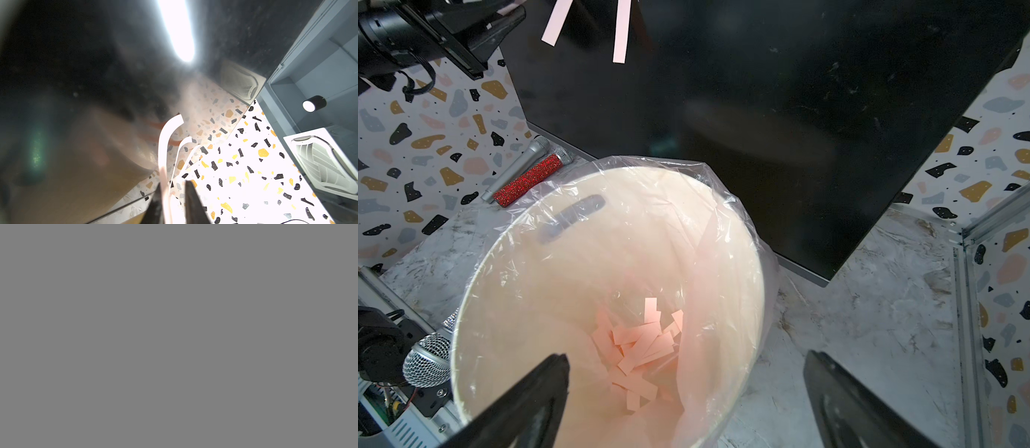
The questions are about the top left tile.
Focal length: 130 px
Does point <248, 163> sit beyond the 30 centimetres mark from the camera?
a: No
b: Yes
b
Give the depth of point <299, 191> relative to the camera.
a: 70.7 centimetres
b: 139.0 centimetres
a
Depth reading at point <233, 142>?
a: 85.2 centimetres
b: 176.2 centimetres
a
What distance is point <264, 155> from the camera at?
a: 79.1 centimetres
b: 132.3 centimetres
a
What is the depth value of point <241, 140>?
a: 84.3 centimetres
b: 42.3 centimetres
c: 168.3 centimetres
d: 21.2 centimetres
a
How much distance separates the camera from point <268, 212>?
a: 71.9 centimetres
b: 24.3 centimetres
c: 34.9 centimetres
d: 50.1 centimetres
a
